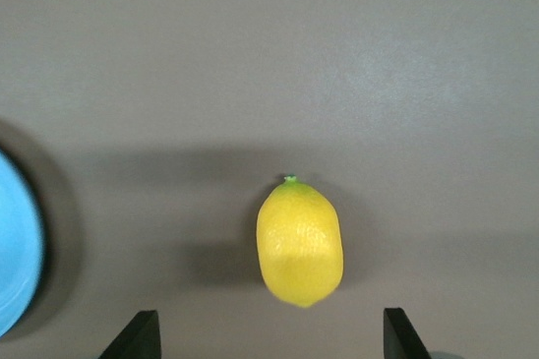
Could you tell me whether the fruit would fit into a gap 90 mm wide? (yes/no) yes
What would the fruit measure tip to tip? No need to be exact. around 96 mm
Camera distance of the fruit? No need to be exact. 247 mm or so.
